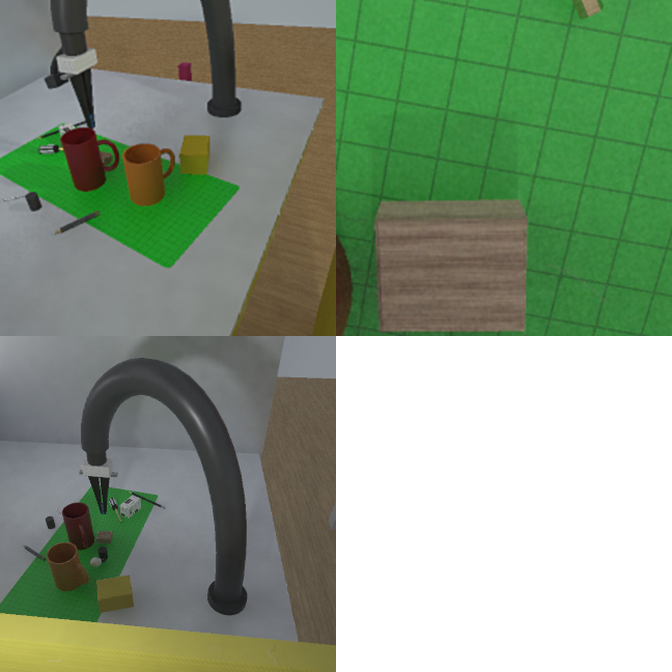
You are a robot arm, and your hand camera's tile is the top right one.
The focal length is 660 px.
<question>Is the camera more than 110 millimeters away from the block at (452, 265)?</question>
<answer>yes</answer>
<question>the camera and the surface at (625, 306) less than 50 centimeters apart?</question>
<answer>yes</answer>
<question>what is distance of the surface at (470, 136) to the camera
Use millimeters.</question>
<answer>178 millimeters</answer>
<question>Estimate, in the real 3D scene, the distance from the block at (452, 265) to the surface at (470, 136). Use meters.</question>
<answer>0.036 meters</answer>
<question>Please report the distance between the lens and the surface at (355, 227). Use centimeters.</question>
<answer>18.0 centimeters</answer>
